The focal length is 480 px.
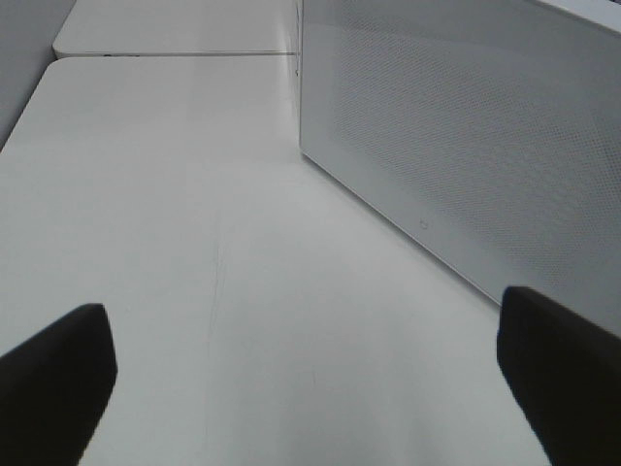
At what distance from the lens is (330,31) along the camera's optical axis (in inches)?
16.10

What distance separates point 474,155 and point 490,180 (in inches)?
0.83

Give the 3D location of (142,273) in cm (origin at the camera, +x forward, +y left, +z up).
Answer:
(44.6, 15.5, -5.7)

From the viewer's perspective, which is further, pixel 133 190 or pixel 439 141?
pixel 133 190

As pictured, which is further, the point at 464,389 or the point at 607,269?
the point at 464,389

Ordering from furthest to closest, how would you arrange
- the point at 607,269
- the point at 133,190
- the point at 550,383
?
the point at 133,190, the point at 607,269, the point at 550,383

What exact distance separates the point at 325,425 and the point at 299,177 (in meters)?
0.265

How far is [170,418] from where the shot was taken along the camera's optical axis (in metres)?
0.361

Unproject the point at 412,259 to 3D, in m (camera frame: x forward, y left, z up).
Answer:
(0.461, -0.100, -0.046)

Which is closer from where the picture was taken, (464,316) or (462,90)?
(462,90)

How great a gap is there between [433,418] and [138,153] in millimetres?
413

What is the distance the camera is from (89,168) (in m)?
0.538

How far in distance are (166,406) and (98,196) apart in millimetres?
245

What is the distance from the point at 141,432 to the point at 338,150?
30.1 cm

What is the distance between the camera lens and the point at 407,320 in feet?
1.370

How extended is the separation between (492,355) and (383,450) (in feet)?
0.399

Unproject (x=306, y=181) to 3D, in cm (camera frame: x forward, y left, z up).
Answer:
(53.0, 0.3, 3.4)

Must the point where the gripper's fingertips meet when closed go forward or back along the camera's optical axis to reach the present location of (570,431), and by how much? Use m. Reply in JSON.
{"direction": "back", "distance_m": 0.026}

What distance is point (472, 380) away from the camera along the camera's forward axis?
0.384 m

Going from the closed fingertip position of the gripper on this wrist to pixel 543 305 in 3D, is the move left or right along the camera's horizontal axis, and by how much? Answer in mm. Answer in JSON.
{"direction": "right", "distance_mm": 52}

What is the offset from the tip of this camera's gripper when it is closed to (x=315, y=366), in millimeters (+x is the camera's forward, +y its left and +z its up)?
(269, -6, -94)

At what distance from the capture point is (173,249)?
0.466 meters

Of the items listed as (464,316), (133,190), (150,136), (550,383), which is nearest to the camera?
(550,383)

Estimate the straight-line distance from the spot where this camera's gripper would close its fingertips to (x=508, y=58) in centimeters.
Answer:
25.0

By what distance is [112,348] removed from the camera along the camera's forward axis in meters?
0.119

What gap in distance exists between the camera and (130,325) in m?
0.411

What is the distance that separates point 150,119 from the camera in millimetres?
598
